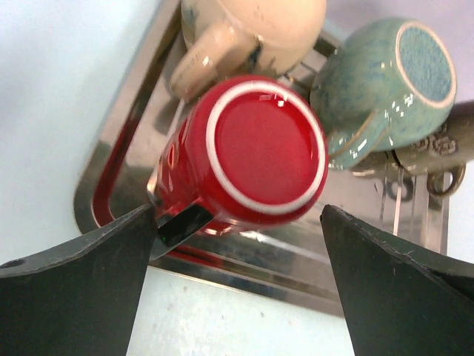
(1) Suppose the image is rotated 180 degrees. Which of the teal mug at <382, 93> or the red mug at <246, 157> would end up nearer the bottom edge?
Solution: The teal mug
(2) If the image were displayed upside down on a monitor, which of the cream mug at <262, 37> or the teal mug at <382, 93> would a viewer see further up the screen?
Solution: The teal mug
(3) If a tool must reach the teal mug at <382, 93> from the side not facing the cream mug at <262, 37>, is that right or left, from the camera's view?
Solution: Right
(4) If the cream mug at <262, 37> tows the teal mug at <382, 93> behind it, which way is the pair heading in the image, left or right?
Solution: Left
